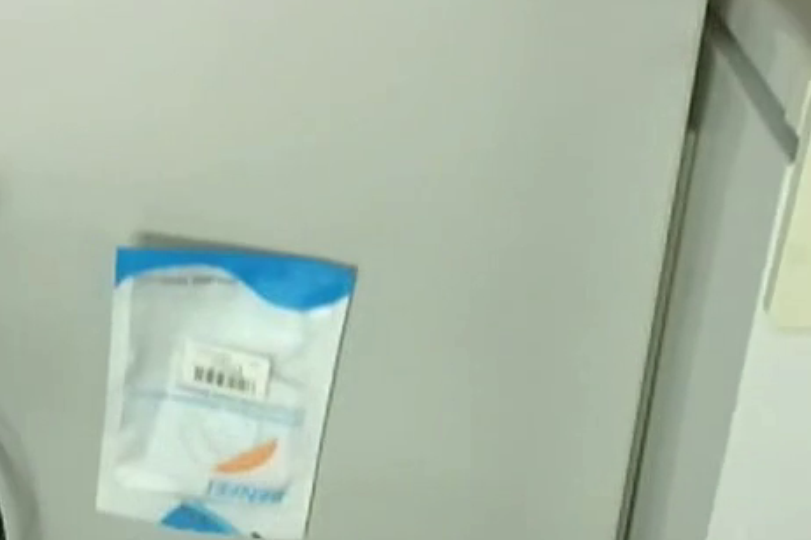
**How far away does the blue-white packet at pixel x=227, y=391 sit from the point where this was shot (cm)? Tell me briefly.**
The depth of the blue-white packet at pixel x=227, y=391 is 77.8 cm.

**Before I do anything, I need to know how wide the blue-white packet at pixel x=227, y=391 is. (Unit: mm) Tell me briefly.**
The true width of the blue-white packet at pixel x=227, y=391 is 136 mm.

